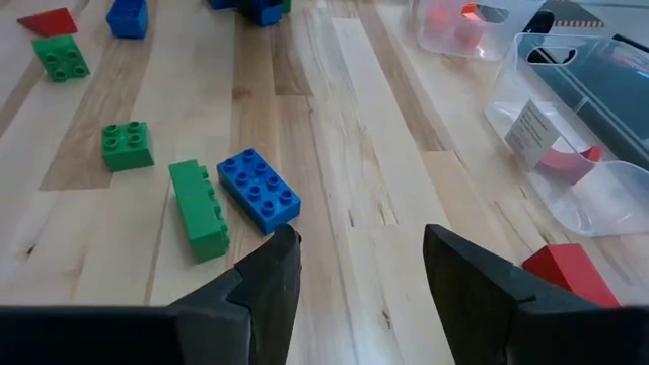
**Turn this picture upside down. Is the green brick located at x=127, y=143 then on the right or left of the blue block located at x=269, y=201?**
Right.

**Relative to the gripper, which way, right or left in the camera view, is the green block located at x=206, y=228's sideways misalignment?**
Left.

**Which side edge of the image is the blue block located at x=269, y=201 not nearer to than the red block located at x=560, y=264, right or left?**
Right.

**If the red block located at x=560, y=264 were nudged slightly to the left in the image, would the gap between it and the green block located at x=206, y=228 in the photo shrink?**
Yes.

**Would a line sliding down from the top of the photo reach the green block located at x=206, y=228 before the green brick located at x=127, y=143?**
No.

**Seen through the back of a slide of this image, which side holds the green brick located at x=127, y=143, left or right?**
Right.

